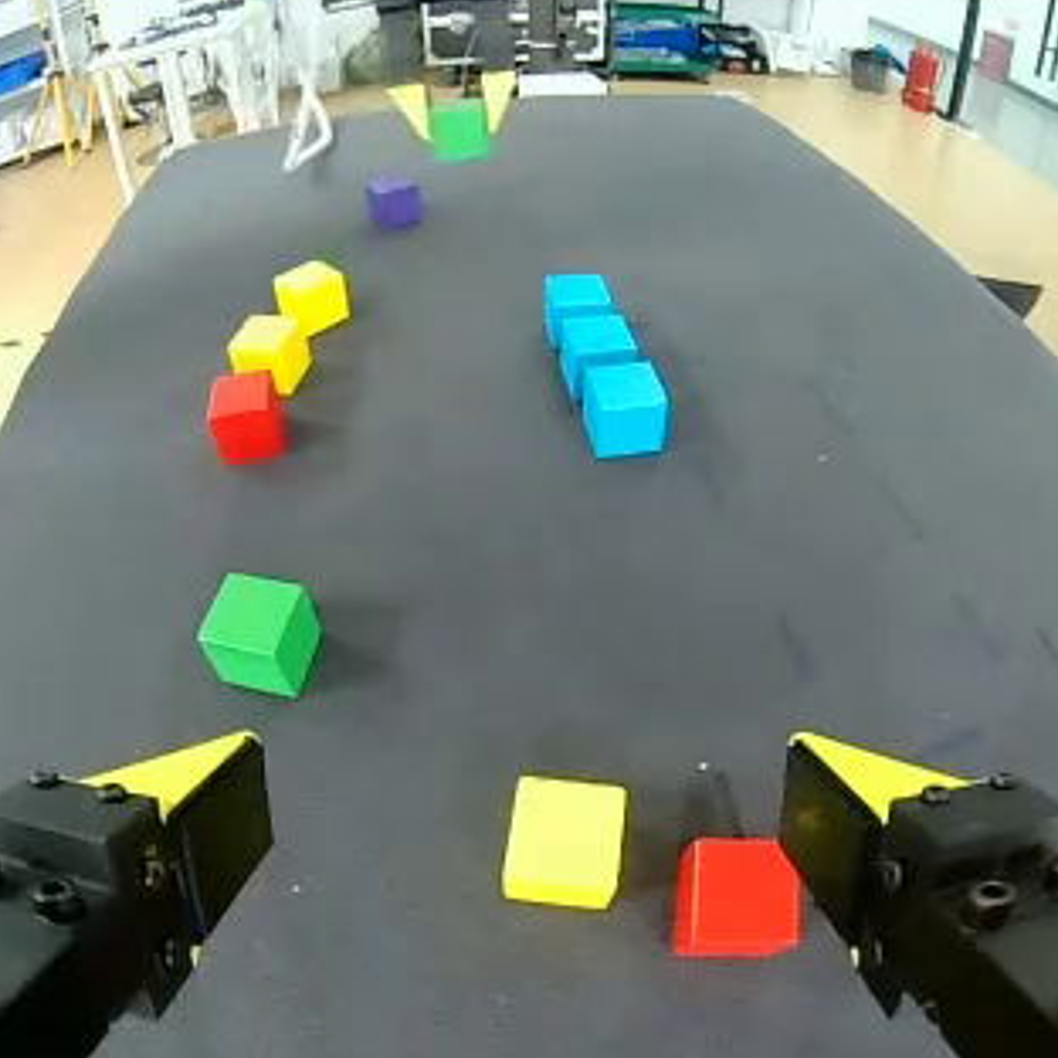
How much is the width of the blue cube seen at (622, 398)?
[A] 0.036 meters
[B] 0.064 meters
[A]
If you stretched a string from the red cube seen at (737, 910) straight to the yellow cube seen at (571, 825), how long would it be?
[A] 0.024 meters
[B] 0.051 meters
[B]
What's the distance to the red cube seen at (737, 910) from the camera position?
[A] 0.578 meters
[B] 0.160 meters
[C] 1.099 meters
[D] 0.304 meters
[B]
